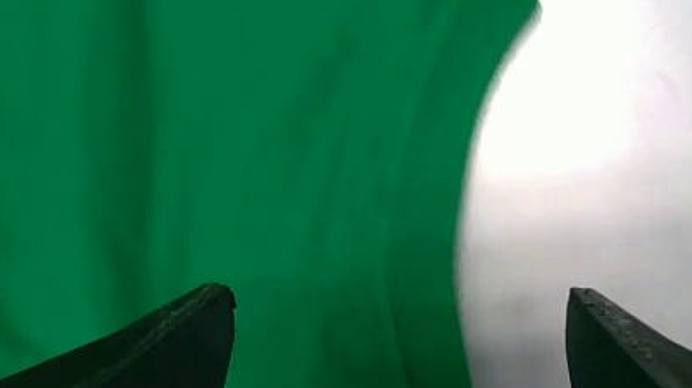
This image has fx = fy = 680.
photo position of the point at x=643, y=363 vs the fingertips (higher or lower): lower
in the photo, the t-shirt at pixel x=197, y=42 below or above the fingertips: above
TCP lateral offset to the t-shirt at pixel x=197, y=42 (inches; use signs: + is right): -2.6
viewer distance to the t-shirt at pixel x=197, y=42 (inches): 8.3
